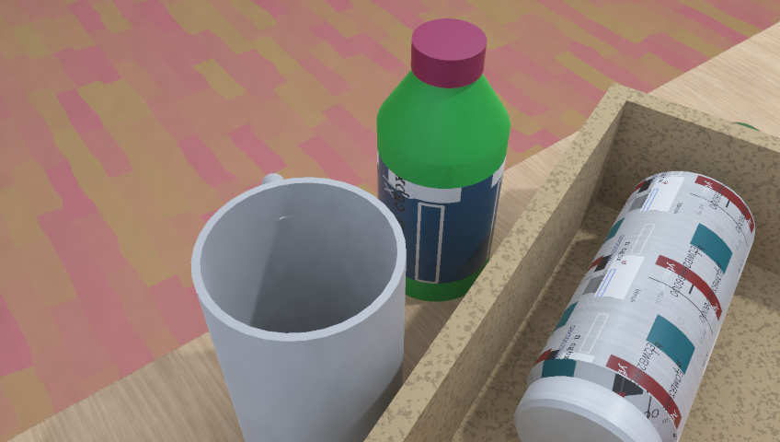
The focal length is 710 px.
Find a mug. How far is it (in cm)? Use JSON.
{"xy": [304, 285], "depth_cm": 31.2}
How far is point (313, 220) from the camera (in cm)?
28.2
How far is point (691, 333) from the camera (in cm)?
28.0
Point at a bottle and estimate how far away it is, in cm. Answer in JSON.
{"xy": [443, 159], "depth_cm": 29.2}
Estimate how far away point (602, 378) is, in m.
0.263
